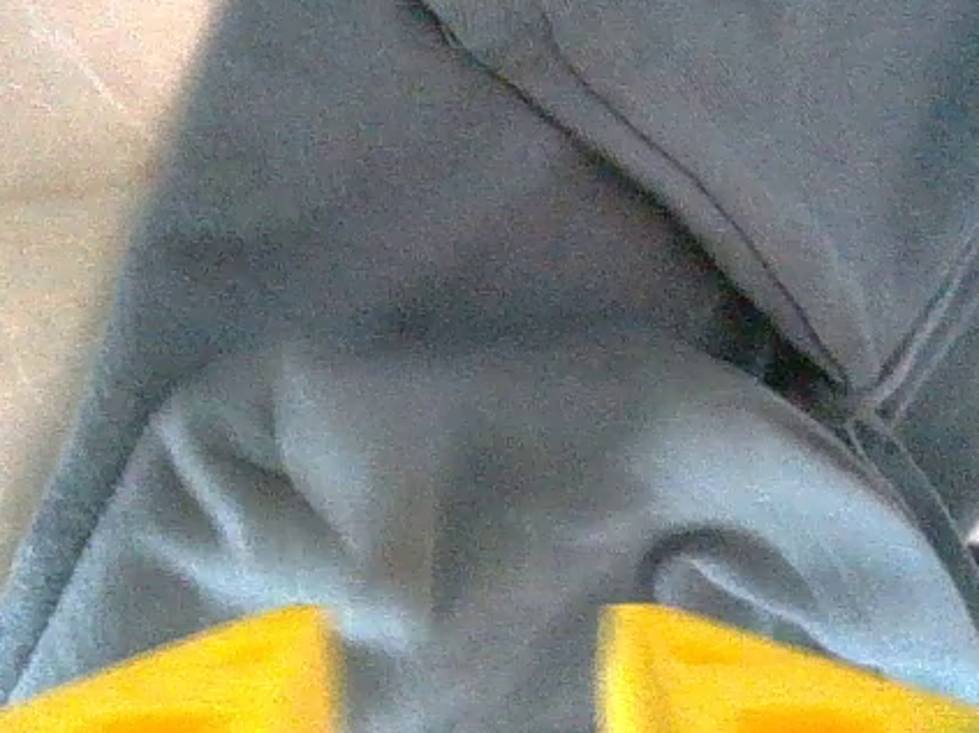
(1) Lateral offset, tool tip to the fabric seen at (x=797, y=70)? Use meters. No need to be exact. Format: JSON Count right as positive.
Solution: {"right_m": 0.06}
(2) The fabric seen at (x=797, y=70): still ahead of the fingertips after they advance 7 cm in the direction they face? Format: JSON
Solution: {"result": true}
